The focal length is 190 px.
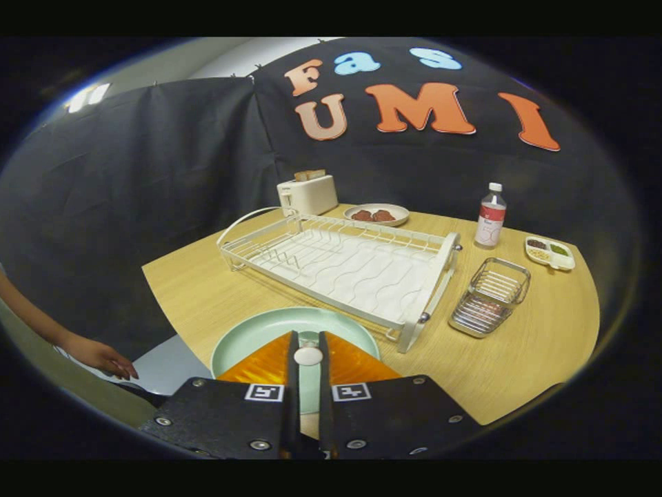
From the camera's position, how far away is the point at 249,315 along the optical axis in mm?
318

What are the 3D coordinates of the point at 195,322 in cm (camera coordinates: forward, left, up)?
(29.5, 27.0, -15.6)

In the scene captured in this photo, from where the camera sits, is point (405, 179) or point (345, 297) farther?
point (405, 179)

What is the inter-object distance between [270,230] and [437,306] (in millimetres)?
491

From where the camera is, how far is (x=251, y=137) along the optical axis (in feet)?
2.882

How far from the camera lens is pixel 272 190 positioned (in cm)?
100.6

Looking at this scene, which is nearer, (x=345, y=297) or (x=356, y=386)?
(x=356, y=386)

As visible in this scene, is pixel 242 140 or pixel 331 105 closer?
pixel 331 105

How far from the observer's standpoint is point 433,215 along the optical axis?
24.43 inches

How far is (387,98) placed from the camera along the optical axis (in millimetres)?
536

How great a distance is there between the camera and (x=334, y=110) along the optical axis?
2.170ft

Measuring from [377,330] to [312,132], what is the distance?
84.8 cm

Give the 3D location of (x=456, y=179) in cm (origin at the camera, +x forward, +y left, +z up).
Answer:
(54.8, -44.9, 23.3)

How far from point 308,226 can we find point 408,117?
1.762 ft

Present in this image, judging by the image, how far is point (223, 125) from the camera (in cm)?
77.2

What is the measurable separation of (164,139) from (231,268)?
2.596ft

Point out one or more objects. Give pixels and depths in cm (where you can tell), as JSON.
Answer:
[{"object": "spoon", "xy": [308, 356], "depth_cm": 9.8}, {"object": "mint-green plate", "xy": [247, 338], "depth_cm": 23.6}, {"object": "small wire basket", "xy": [490, 297]}, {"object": "wooden desk", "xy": [530, 345]}, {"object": "cream toaster", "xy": [307, 193], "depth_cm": 65.4}, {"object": "dish rack", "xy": [344, 266], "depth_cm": 41.8}]

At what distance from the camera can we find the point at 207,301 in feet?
1.146
